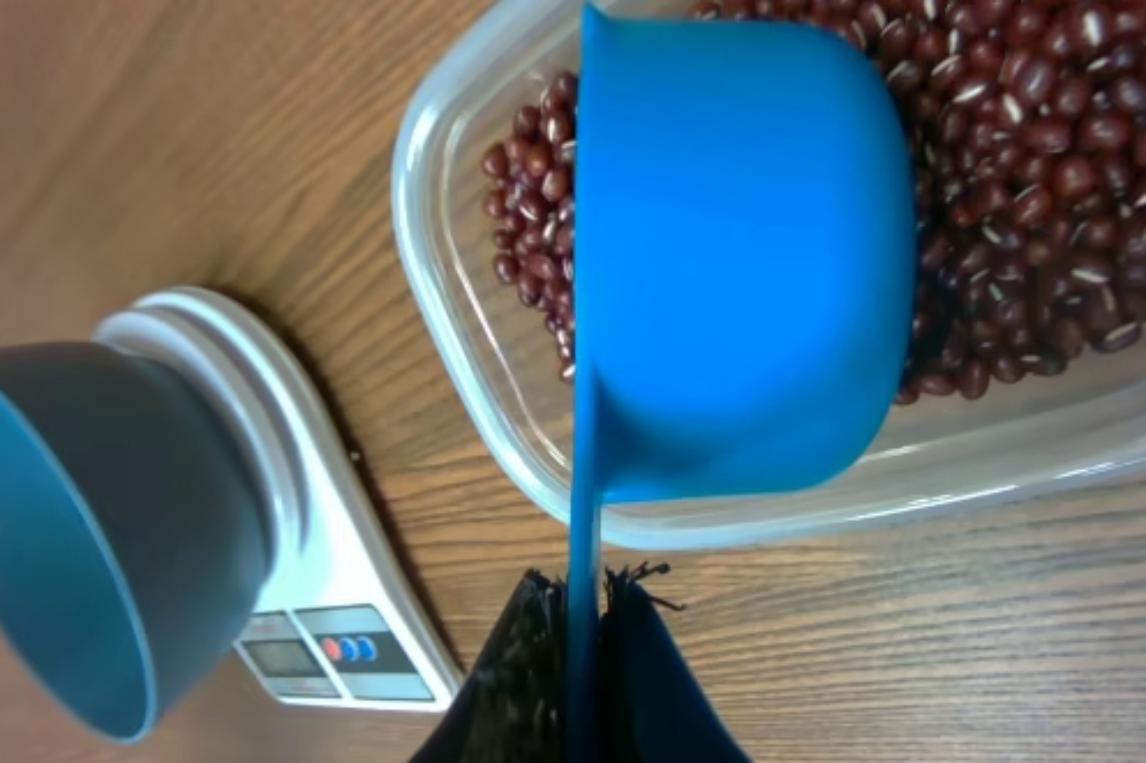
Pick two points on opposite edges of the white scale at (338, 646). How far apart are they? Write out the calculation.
Physical size ≈ 21.8 cm
Edges: (161, 292), (371, 709)
Size in the image = √((371 − 161)² + (709 − 292)²) = 467 px
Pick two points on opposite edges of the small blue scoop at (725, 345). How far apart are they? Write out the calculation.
Physical size ≈ 4.6 cm
Edges: (575, 343), (903, 348)
Size in the image = √((903 − 575)² + (348 − 343)²) = 328 px
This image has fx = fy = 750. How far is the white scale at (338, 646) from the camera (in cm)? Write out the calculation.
Depth = focal length × physical size / size in the image = 750 × 21.8 / 467 = 35.0 cm
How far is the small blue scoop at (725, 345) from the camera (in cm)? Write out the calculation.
Depth = focal length × physical size / size in the image = 750 × 4.6 / 328 = 10.5 cm
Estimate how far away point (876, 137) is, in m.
0.104
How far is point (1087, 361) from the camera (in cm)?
13.0
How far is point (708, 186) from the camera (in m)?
0.098
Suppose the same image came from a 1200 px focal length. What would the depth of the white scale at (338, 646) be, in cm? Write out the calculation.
Depth = focal length × physical size / size in the image = 1200 × 21.8 / 467 = 56.0 cm
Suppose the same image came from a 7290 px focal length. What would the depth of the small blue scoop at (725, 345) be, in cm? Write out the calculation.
Depth = focal length × physical size / size in the image = 7290 × 4.6 / 328 = 102.2 cm
